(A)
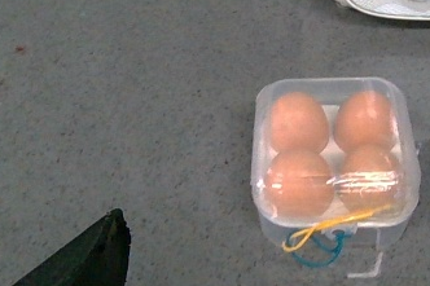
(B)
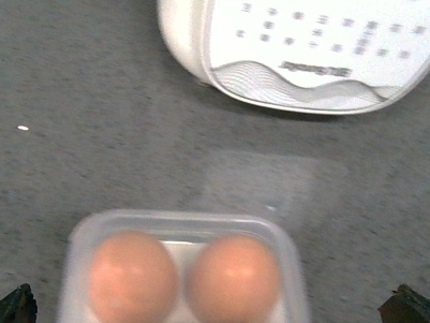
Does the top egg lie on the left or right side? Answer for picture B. left
